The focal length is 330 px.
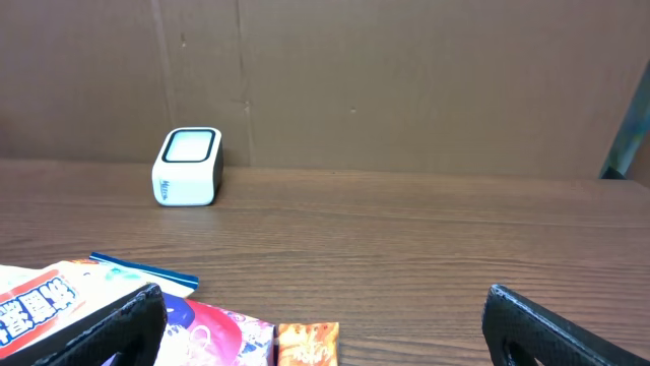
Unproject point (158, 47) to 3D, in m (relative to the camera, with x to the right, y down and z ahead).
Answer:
(-0.282, -0.232, 0.566)

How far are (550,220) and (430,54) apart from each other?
320 millimetres

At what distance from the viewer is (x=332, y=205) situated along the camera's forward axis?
516 mm

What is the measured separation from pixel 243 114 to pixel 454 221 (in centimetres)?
40.5

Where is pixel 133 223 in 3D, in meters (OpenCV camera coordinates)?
(-0.266, 0.058, 0.462)

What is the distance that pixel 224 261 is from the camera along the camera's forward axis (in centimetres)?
39.1

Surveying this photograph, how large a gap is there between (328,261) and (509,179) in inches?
16.55

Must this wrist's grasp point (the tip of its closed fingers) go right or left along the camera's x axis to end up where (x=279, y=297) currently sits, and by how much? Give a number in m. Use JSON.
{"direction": "left", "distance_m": 0.044}

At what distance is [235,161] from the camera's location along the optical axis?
0.647m

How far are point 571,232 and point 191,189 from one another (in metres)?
0.550

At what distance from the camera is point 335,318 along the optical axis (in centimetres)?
31.9

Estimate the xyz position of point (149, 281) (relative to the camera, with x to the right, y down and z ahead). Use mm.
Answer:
(-154, 89, 293)

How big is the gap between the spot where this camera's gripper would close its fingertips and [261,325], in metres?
0.176

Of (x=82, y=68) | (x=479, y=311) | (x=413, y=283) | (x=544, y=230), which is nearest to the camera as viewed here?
(x=479, y=311)

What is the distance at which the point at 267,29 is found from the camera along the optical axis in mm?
544

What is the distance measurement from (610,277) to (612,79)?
36.0cm

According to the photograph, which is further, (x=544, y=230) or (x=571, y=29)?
(x=571, y=29)

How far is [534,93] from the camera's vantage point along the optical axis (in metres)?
0.563

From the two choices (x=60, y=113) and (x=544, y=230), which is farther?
(x=60, y=113)

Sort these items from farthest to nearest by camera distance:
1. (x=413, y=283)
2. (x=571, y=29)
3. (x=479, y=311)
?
(x=571, y=29) > (x=413, y=283) > (x=479, y=311)

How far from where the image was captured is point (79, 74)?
0.594m

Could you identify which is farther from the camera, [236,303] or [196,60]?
[196,60]

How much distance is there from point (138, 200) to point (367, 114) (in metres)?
0.409

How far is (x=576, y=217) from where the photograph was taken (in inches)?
19.61

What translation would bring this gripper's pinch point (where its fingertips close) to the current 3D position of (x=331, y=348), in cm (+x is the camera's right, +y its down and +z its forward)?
(0.8, 9.6, 16.3)

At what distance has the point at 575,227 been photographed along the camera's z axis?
1.547 feet

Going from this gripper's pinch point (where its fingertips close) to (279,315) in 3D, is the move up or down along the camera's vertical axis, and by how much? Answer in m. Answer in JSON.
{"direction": "down", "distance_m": 0.096}
